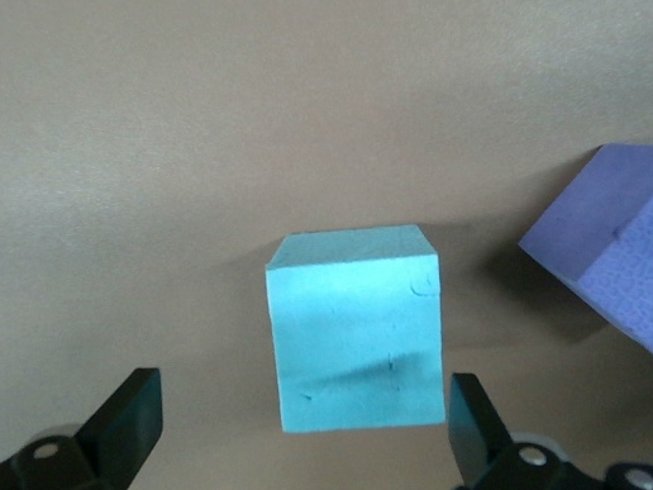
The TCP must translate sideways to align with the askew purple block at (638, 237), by 0.11m to the right.
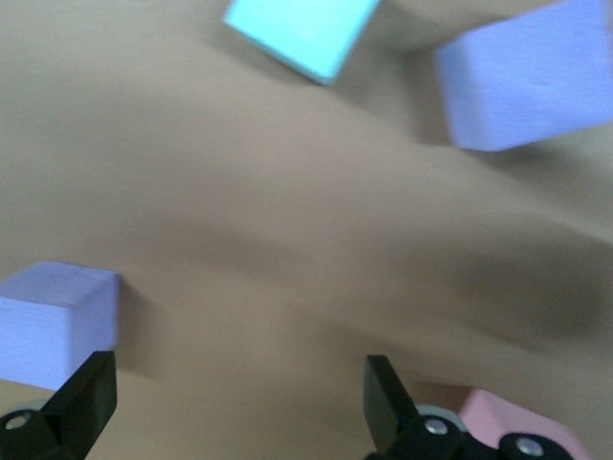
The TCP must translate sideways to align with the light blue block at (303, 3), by 0.03m to the right.
